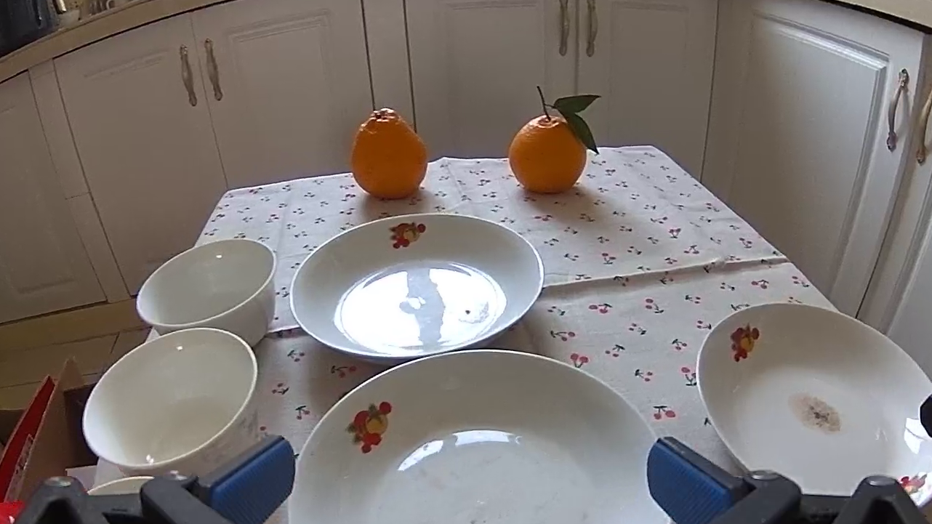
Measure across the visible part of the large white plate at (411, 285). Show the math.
True span ~ 18.2 cm
Edge pixels: (291, 304), (542, 267)
Span in the image = sqrt((542 - 291)**2 + (304 - 267)**2) = 254 px
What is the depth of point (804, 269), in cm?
101.9
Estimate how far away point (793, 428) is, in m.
0.289
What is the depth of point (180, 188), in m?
1.151
